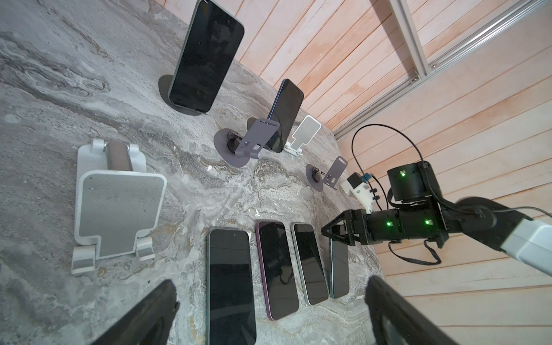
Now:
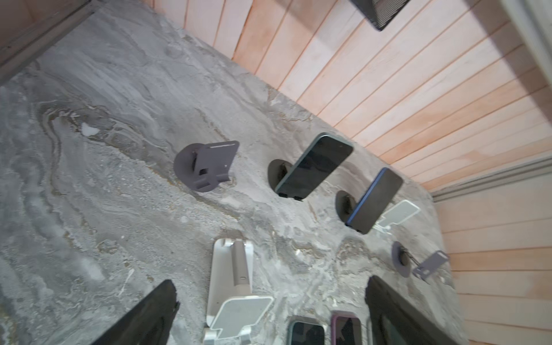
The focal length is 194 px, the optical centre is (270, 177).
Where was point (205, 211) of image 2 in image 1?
[56, 113]
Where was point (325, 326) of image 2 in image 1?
[249, 233]
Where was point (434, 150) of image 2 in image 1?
[328, 86]
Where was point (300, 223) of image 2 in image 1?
[209, 141]
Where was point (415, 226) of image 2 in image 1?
[323, 154]
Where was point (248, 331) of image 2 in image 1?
[149, 244]
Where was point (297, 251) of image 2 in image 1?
[209, 167]
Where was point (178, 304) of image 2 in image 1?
[13, 225]
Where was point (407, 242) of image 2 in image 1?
[318, 165]
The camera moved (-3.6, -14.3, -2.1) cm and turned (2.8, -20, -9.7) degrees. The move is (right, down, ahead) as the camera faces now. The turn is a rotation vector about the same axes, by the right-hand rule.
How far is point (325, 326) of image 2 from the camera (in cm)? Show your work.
In image 1: (249, 233)
Lens distortion: small, but non-square pixels can throw off triangulation
Depth by eye ≈ 35.4 cm
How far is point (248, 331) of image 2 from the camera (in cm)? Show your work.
In image 1: (149, 244)
Lens distortion: small, but non-square pixels can throw off triangulation
Depth by eye ≈ 28.0 cm
